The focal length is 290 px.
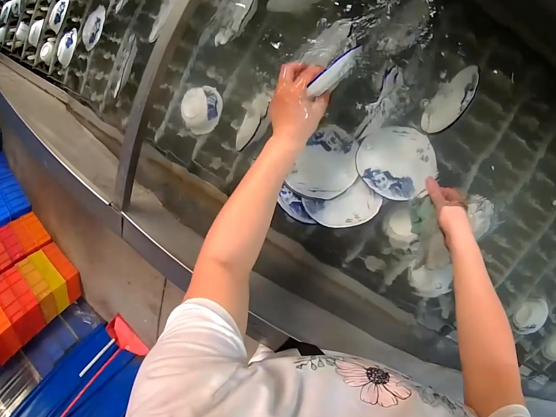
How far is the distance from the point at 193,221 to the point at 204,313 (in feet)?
1.224

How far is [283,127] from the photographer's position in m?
0.393

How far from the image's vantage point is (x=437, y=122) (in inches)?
16.53

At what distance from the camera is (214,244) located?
1.194 feet

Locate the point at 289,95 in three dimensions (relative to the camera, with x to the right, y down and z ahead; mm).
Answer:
(11, -154, 378)

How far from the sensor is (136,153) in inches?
17.05

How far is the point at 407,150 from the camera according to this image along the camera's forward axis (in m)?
0.475

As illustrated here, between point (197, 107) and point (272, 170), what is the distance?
0.869 feet

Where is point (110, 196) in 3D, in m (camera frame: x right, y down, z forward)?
(-0.322, -0.018, 0.487)

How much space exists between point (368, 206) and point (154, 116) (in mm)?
480

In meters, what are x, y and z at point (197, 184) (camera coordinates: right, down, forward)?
(-0.176, -0.050, 0.615)

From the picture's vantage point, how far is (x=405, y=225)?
0.486 m

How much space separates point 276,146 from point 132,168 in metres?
0.254

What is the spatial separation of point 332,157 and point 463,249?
0.273 metres

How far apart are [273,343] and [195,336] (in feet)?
0.842

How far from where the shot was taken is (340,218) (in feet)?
1.656

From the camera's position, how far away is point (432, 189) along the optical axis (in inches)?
16.20

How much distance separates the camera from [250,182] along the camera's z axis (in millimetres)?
389
